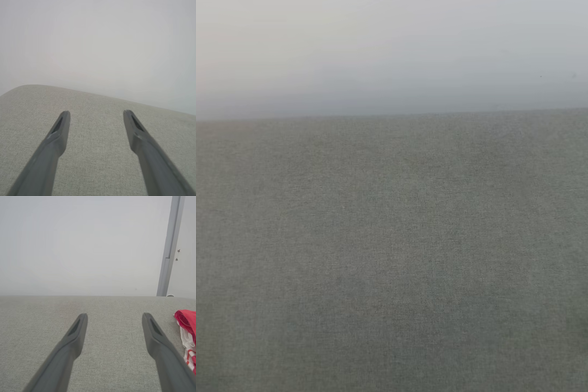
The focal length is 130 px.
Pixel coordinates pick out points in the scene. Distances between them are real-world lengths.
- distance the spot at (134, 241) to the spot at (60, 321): 42.5 cm.
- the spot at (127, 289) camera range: 63.4 cm.
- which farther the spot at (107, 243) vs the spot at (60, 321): The spot at (107, 243).
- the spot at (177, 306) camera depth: 38.6 cm.
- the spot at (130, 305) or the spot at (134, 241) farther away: The spot at (134, 241).
